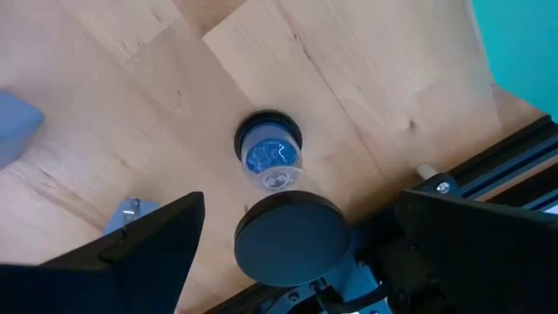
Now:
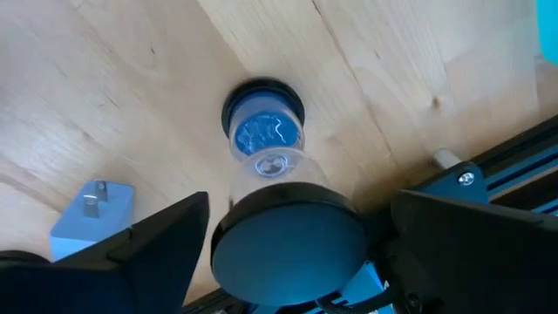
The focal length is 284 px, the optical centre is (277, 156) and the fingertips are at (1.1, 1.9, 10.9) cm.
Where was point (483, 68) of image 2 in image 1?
[448, 95]
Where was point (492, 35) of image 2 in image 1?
[452, 69]
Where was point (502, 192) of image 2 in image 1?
[476, 199]
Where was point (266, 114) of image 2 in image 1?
[270, 140]
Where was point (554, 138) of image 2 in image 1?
[513, 152]
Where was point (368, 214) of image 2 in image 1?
[361, 223]
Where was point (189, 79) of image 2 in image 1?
[207, 114]
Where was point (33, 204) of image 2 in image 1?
[76, 221]
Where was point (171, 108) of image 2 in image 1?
[192, 138]
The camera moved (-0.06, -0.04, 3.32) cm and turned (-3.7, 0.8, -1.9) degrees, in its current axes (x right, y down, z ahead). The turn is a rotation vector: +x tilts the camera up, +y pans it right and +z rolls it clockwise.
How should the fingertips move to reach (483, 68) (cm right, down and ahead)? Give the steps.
Match in image 1: (448, 95)
Lens distortion: small
With the camera's turn undone = (448, 95) rotated by (3.7, -0.8, 1.9) degrees = (447, 82)
Shift in x = 447 - 483 = -36 px
Pixels from centre = 447 - 277 = 170 px
Depth = (focal length * move right - pixels from centre * move ahead) / shift = (284 * (-0.06) - 170 * 3.32) / (-36) = (-17.04 - 564.4) / (-36) = -581.44 / (-36) = 16.2 cm
Right of the camera = (x - centre x) * depth / focal length = (483 - 277) * 16.2 / 284 = 11.8 cm
Down from the camera = (y - centre y) * depth / focal length = (68 - 156) * 16.2 / 284 = -5.0 cm
From the fingertips = (right, down, depth) - fingertips = (11.8, -5.0, 16.2) - (1.1, 1.9, 10.9) = (10.7, -6.9, 5.3) cm
Between the fingers? no
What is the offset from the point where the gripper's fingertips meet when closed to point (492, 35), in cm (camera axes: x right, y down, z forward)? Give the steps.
Match in image 1: (452, 69)
Lens distortion: small
With the camera's turn undone = (452, 69) rotated by (3.7, -0.8, 1.9) degrees = (453, 55)
Shift in x = 453 - 492 = -39 px
Pixels from centre = 453 - 277 = 176 px
Depth = (focal length * move right - pixels from centre * move ahead) / shift = (284 * (-0.06) - 176 * 3.32) / (-39) = (-17.04 - 584.32) / (-39) = -601.36 / (-39) = 15.4 cm
Right of the camera = (x - centre x) * depth / focal length = (492 - 277) * 15.4 / 284 = 11.7 cm
Down from the camera = (y - centre y) * depth / focal length = (35 - 156) * 15.4 / 284 = -6.6 cm
From the fingertips = (right, down, depth) - fingertips = (11.7, -6.6, 15.4) - (1.1, 1.9, 10.9) = (10.6, -8.5, 4.5) cm
Between the fingers? no
